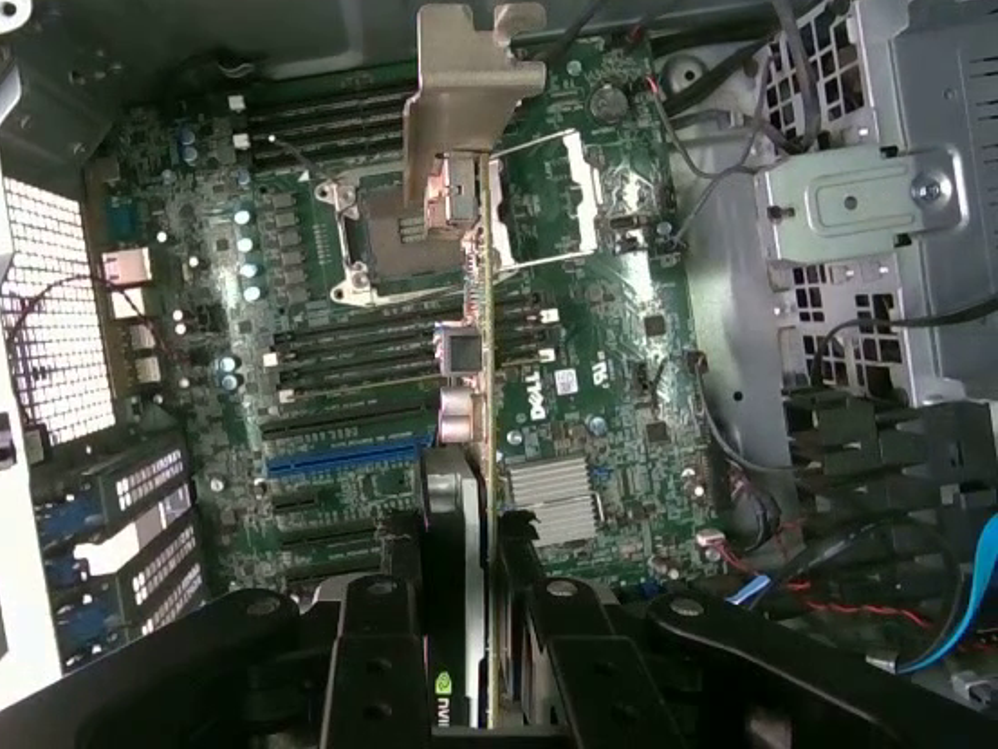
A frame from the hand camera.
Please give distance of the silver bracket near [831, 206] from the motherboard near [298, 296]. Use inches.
Around 10.2 in.

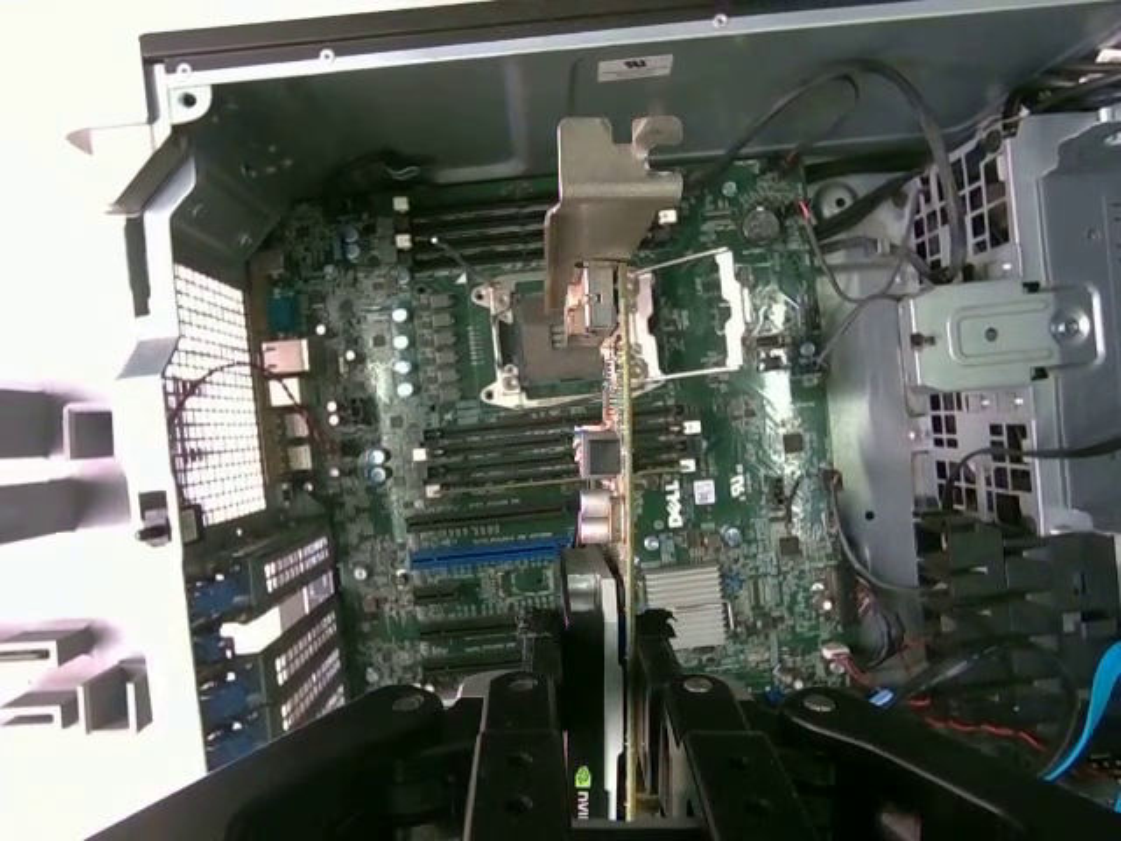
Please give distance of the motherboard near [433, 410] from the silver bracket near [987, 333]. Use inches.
Around 10.9 in.

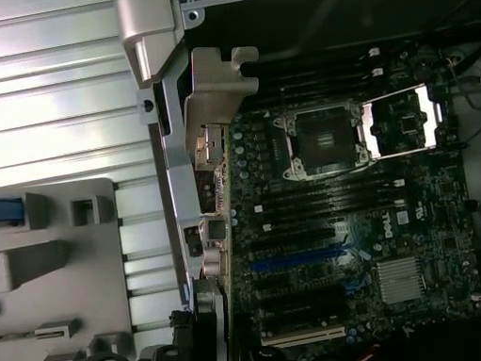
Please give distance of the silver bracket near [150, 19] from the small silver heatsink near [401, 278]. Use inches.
Around 13.7 in.

